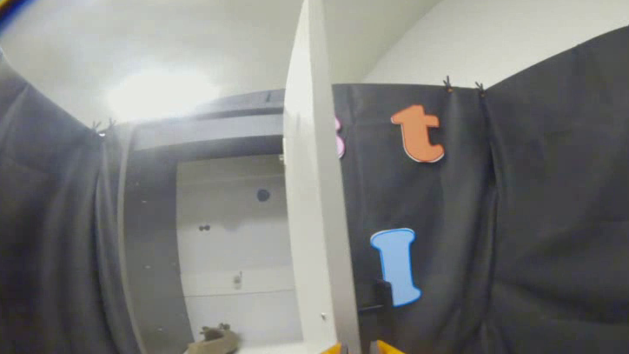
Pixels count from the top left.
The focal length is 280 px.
<question>Which one is deeper in the image, the open shoe cabinet seen at (228, 257) or the brownish shoe seen at (213, 348)?</question>
<answer>The open shoe cabinet</answer>
<question>What's the distance to the point at (292, 292) from the camera position? [cm] Roughly is fine.</question>
<answer>73cm</answer>
<question>Check: the point at (387, 57) nearer than 100cm to camera? Yes or no?</question>
<answer>No</answer>
<question>Compute the depth of the point at (526, 95) in camera coordinates. [cm] Roughly is fine.</question>
<answer>83cm</answer>
<question>What is the depth value of the point at (248, 56)? [cm] Roughly is fine.</question>
<answer>195cm</answer>
<question>Quick one: the point at (363, 136) nearer the lens than the point at (181, 245)? Yes or no?</question>
<answer>No</answer>
